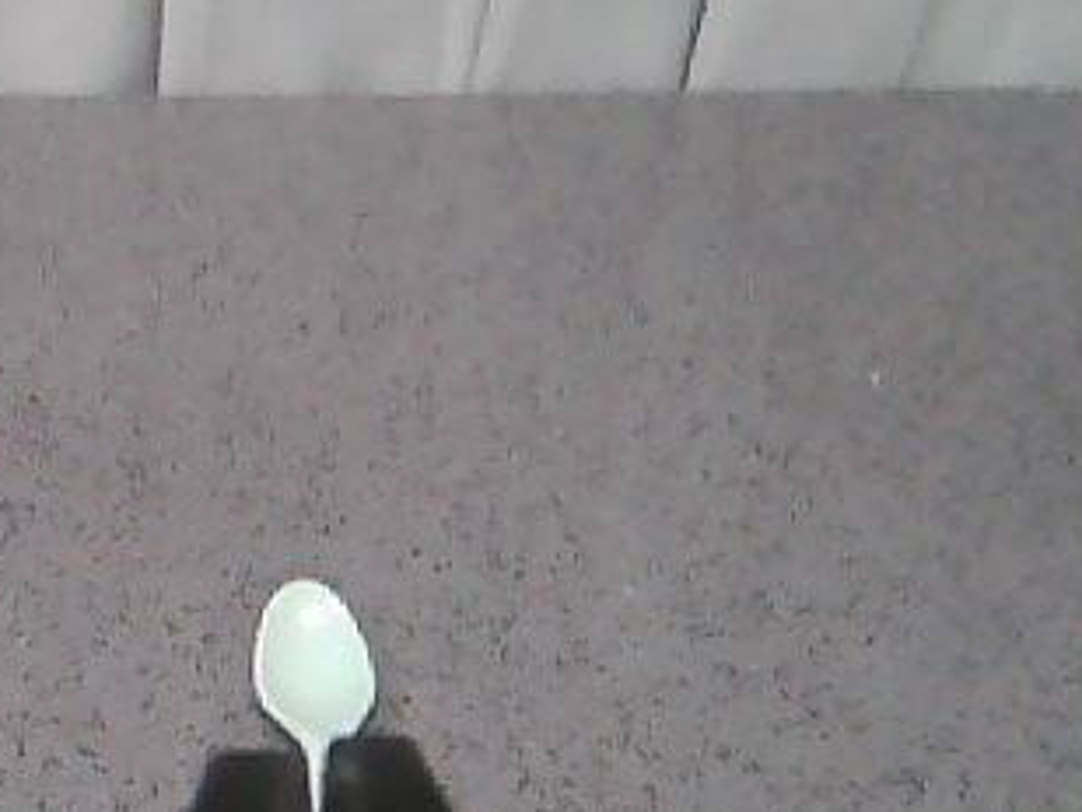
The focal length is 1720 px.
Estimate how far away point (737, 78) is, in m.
0.759
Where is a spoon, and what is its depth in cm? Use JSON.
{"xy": [313, 656], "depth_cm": 47.6}
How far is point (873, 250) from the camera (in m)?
0.670
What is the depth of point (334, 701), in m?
0.466
